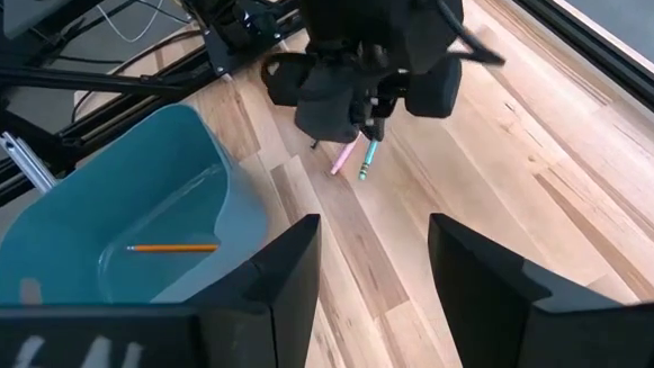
[INFO] gripper approach distance the pink pencil: 34.6cm
[INFO] the pink pencil side relative to gripper (left/right): Left
